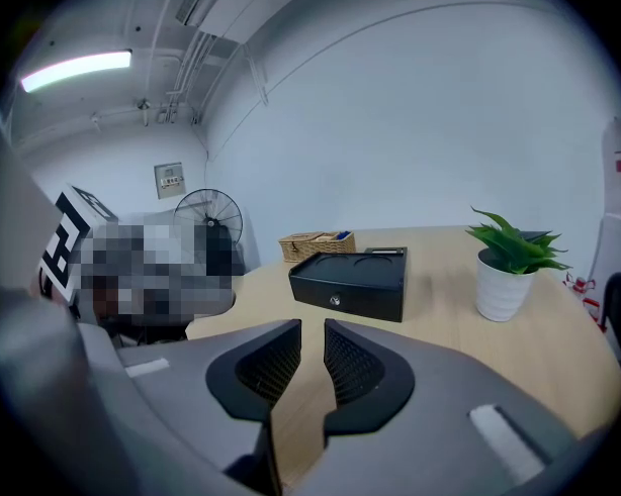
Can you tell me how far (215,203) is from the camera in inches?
70.72

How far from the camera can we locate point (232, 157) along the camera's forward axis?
63.34 inches

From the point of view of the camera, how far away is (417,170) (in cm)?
65.3

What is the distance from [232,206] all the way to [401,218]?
6.504 feet

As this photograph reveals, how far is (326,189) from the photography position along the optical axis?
102.1cm

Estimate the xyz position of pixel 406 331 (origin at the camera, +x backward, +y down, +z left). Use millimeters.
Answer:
(-201, 135, -151)

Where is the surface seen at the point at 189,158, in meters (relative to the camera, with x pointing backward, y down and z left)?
(-1.907, -1.462, 1.982)

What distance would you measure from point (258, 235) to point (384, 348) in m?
1.79

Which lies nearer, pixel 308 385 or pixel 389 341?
pixel 389 341

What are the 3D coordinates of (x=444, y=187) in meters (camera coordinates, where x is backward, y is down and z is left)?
(-0.596, -0.313, -0.685)

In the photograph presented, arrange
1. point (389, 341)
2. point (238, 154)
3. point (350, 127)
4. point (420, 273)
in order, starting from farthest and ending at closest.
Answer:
point (238, 154) > point (350, 127) > point (420, 273) > point (389, 341)

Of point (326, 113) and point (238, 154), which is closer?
point (326, 113)

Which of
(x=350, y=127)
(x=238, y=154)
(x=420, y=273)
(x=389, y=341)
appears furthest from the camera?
(x=238, y=154)

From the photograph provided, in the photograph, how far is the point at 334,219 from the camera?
106.2 cm

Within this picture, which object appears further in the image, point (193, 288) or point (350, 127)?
point (350, 127)

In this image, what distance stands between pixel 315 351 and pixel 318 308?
10.9 centimetres

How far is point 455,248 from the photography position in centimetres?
39.7

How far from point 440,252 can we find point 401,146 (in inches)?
24.31

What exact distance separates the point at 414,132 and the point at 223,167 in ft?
7.16

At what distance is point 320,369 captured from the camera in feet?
0.59

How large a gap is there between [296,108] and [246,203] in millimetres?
1132

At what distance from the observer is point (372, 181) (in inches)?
32.28

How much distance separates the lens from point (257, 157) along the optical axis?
52.80 inches
